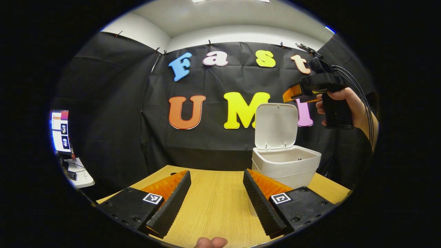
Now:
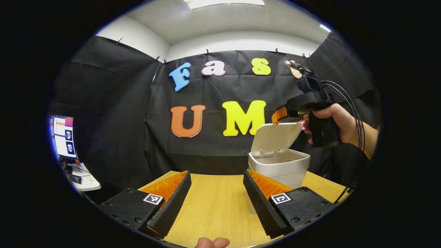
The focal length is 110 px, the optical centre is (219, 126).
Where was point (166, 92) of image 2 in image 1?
[165, 82]
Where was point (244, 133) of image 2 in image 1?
[246, 126]
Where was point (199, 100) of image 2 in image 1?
[199, 90]
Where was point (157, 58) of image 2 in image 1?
[157, 49]
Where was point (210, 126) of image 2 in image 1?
[210, 117]
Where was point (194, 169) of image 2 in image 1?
[192, 164]
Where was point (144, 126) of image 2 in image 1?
[141, 118]
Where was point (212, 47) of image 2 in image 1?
[214, 38]
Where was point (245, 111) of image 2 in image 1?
[248, 103]
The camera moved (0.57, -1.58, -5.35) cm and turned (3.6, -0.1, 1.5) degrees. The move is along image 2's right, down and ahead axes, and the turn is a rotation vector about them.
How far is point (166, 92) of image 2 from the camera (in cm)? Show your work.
In image 1: (165, 82)
Lens distortion: too large to triangulate
Depth by eye: about 97.3 cm
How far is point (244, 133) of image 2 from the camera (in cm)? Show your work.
In image 1: (246, 126)
Lens distortion: small
Corrected for the turn = (246, 126) rotated by (-3.6, 0.1, -1.5) degrees = (246, 132)
Disparity in x = 246 - 244 = 2 px, too small to triangulate
Depth by eye: about 85.7 cm
